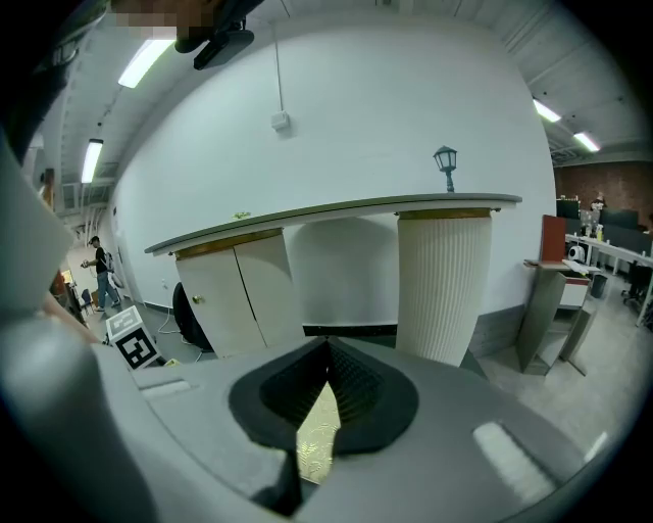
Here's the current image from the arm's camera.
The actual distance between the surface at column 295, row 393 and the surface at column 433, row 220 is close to 39.1 cm.
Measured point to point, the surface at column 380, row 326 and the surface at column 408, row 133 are 105.5 cm apart.
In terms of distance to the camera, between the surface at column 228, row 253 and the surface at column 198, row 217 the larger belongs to the surface at column 198, row 217.
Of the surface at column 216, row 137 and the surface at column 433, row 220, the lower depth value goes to the surface at column 433, row 220.
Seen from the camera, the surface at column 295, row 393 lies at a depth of 7.1 cm.
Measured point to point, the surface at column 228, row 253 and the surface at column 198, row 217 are 91.1 cm apart.
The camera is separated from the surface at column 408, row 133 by 56.6 cm.
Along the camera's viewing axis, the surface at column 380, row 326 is 85.8 cm out.
